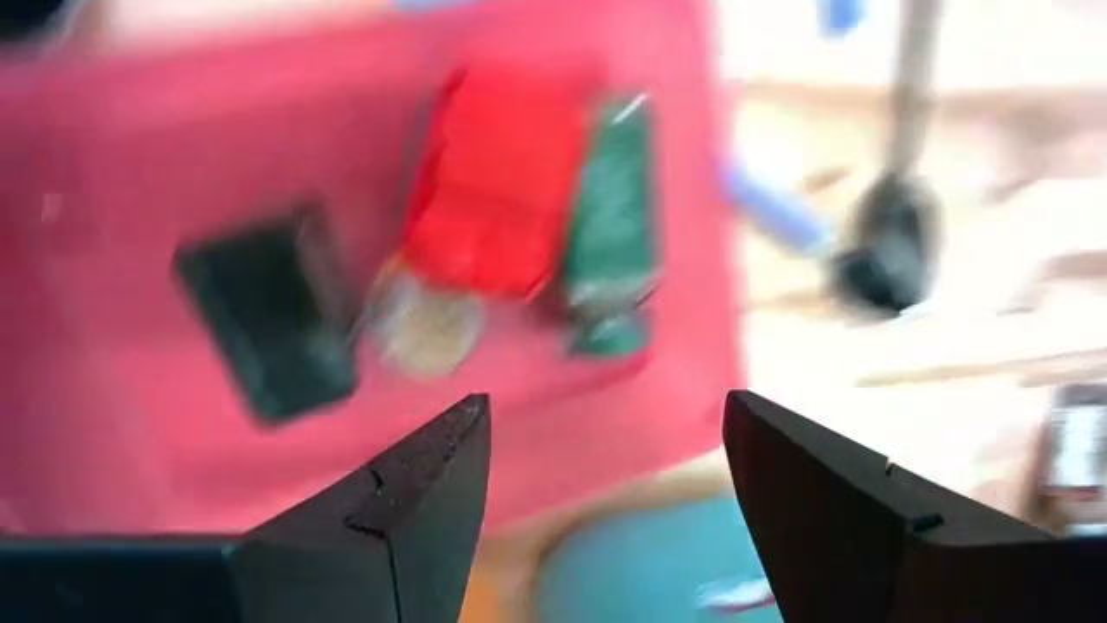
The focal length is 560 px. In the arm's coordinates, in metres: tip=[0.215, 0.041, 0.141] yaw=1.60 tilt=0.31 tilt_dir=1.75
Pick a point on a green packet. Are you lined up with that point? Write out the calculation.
Green packet: pixel (609, 270)
Spot straight below the gripper: (518, 309)
Gap right in the image ~ 0.046 m
Gap up in the image ~ 0.002 m
Image right, in the arm's axes = (cos(yaw), sin(yaw)) = (cos(1.60), sin(1.60)) = (-0.029, 1.000)
Image up, in the arm's axes = (-sin(yaw), cos(yaw)) = (-1.000, -0.029)
Move = gap right * image right + gap up * image up = 0.046 * (-0.029, 1.000) + 0.002 * (-1.000, -0.029) = (-0.003, 0.046) m
New position = tip + move = (0.215, 0.041) + (-0.003, 0.046) = (0.212, 0.087) m
Length of the move = sqrt((-0.003)**2 + 0.046**2) = 0.046 m
Lined up (within 0.02 m)? 0.046 >= 0.02, so no
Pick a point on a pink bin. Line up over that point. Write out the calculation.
Pink bin: pixel (166, 144)
Spot straight below the gripper: (518, 309)
Gap right in the image ~ -0.113 m
Gap up in the image ~ 0.052 m
Image right, in the arm's axes = (cos(yaw), sin(yaw)) = (cos(1.60), sin(1.60)) = (-0.029, 1.000)
Image up, in the arm's axes = (-sin(yaw), cos(yaw)) = (-1.000, -0.029)
Move = gap right * image right + gap up * image up = -0.113 * (-0.029, 1.000) + 0.052 * (-1.000, -0.029) = (-0.049, -0.115) m
New position = tip + move = (0.215, 0.041) + (-0.049, -0.115) = (0.166, -0.074) m
Length of the move = sqrt((-0.049)**2 + (-0.115)**2) = 0.125 m
Lined up already (within 0.02 m)? 0.125 >= 0.02, so no
